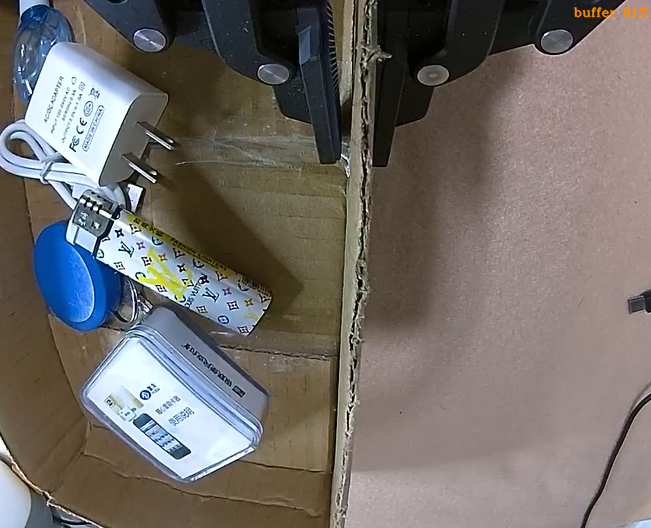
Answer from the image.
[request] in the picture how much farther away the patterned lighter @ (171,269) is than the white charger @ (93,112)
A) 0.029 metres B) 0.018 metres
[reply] A
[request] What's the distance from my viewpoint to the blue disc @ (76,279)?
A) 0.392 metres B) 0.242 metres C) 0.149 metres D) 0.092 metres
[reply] C
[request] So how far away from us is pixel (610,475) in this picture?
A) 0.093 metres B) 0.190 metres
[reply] B
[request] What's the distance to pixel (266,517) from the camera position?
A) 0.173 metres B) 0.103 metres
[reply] A
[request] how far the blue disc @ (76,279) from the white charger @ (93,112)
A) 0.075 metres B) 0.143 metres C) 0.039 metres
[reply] A
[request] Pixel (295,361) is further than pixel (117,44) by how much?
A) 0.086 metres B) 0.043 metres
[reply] B
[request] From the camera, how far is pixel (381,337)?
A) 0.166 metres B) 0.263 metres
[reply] A
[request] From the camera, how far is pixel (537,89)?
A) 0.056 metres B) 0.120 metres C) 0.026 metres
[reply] B
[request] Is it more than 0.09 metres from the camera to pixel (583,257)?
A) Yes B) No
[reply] A
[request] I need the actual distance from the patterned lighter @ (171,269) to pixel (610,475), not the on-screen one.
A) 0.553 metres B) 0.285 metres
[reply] B
